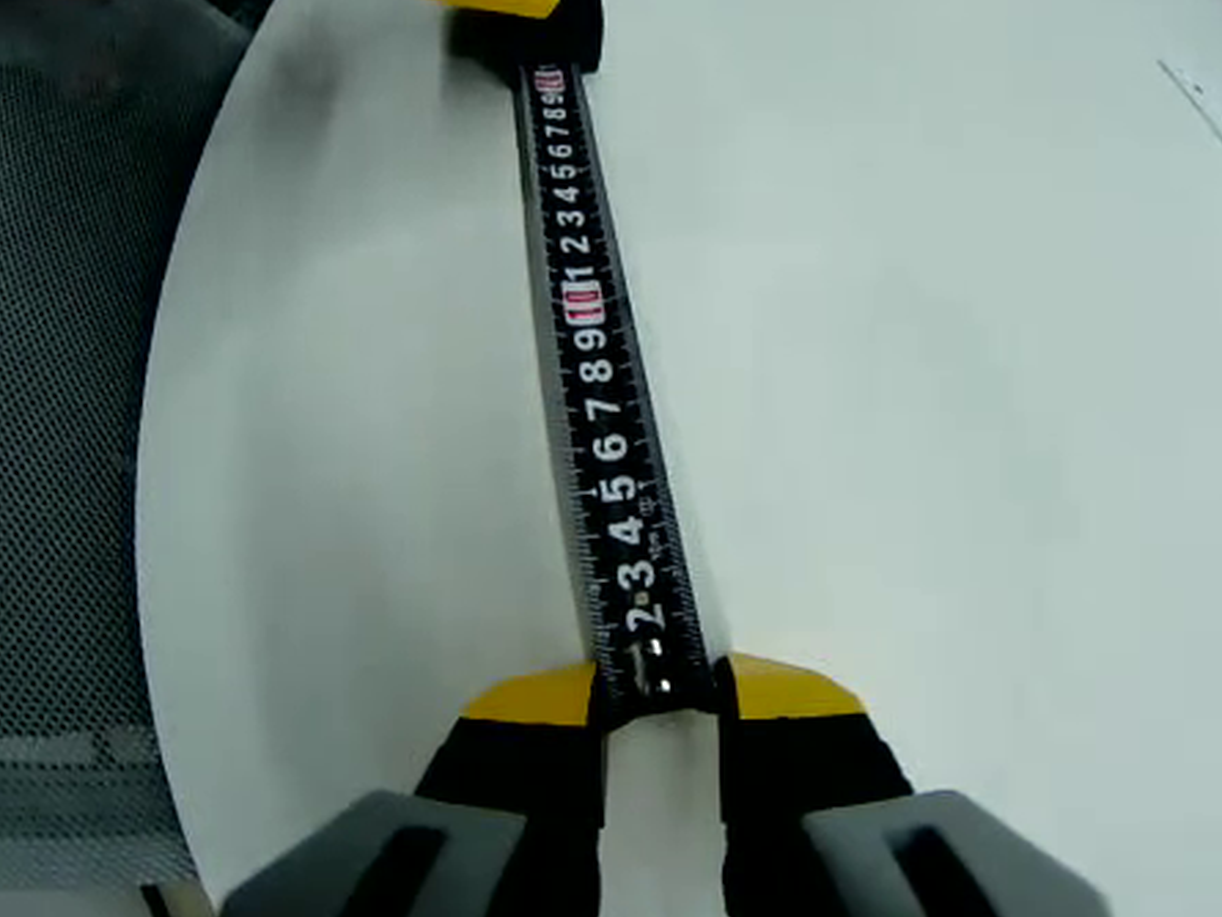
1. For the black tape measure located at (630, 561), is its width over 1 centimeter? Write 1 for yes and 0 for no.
1
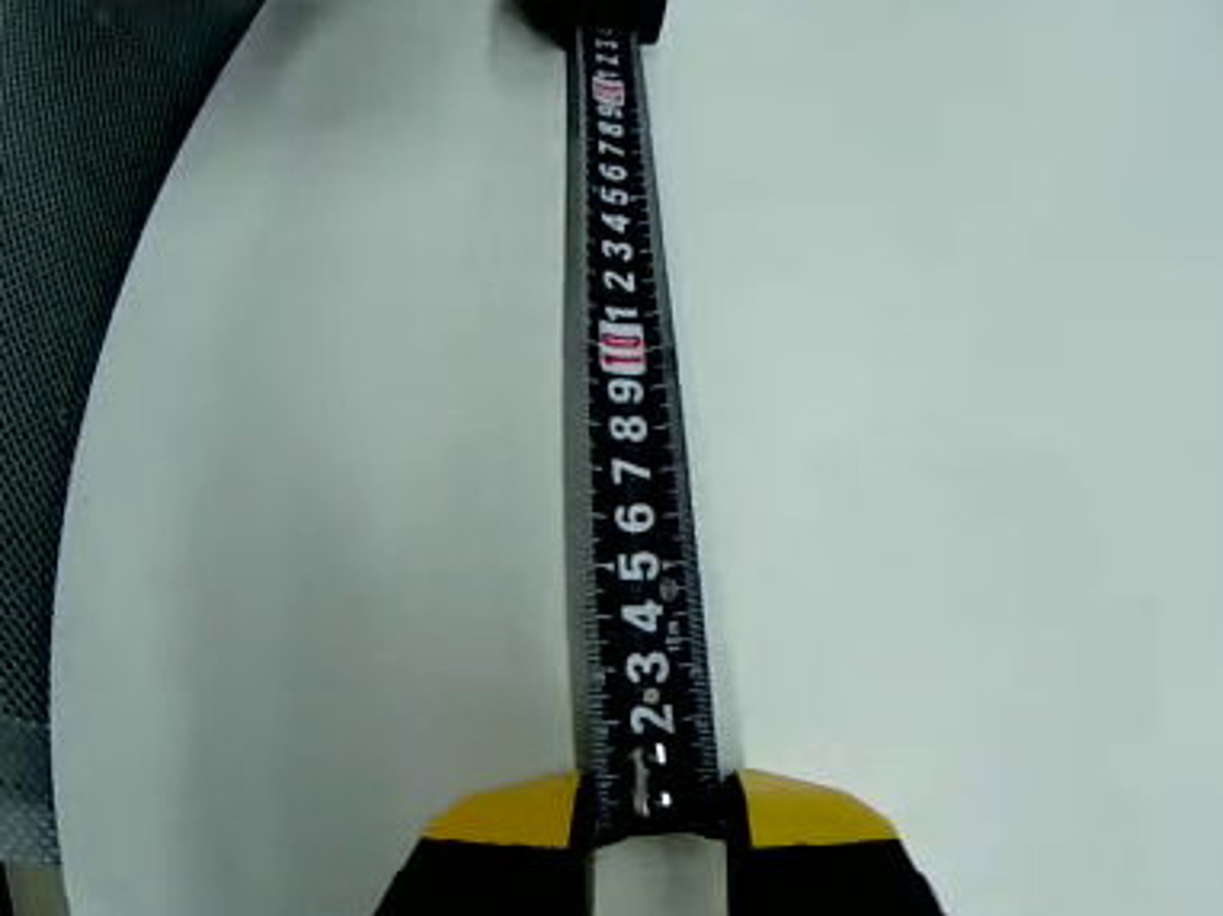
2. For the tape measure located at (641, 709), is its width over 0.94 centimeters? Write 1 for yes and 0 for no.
1
